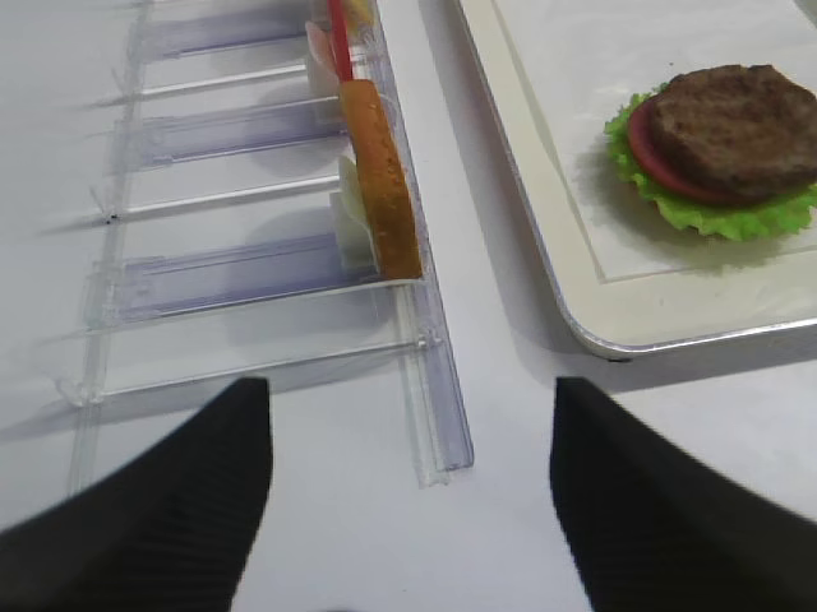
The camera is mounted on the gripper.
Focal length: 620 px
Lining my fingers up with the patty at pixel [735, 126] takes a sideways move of 16.9 cm right.
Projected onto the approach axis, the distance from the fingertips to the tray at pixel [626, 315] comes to 17.8 cm.
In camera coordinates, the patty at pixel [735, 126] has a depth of 32.4 cm.
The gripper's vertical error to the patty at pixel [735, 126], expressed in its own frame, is 2.4 cm up.
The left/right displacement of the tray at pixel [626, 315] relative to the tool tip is 10.7 cm right.
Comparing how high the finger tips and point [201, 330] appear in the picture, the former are lower.
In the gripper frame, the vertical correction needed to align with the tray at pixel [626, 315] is 6.0 cm down.
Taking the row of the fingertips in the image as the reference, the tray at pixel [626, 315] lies above it.
